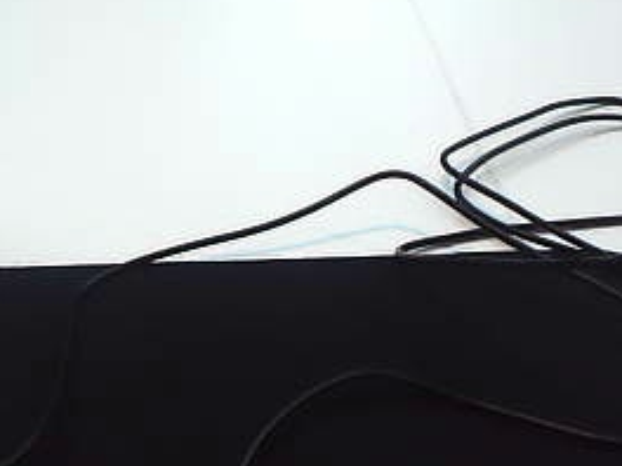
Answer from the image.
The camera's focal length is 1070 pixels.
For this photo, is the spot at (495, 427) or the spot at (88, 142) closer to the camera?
The nearer one is the spot at (495, 427).
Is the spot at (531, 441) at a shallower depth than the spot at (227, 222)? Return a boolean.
True
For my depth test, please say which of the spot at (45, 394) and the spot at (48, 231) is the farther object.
Probably the spot at (48, 231).
